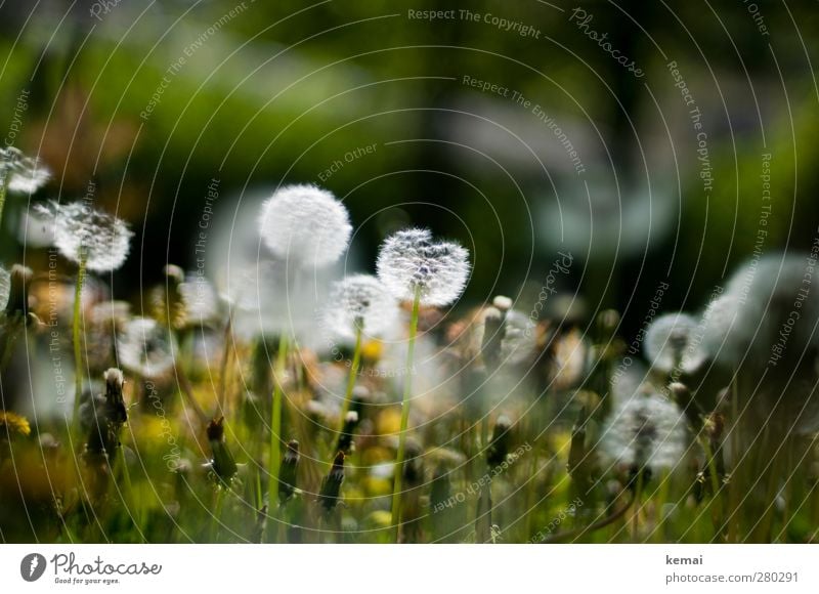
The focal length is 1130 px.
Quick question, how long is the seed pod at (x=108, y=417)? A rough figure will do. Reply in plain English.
The overall length of the seed pod at (x=108, y=417) works out to 4 cm.

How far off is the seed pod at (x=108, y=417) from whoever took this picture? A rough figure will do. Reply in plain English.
Relative to the camera, the seed pod at (x=108, y=417) sits at a depth of 47 cm.

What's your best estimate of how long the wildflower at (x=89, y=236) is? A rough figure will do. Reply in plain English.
Tip to tip, the wildflower at (x=89, y=236) measures about 4 cm.

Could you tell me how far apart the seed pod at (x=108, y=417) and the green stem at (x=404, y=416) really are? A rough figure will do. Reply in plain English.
Measured in 3D, the distance from the seed pod at (x=108, y=417) to the green stem at (x=404, y=416) is 12 cm.

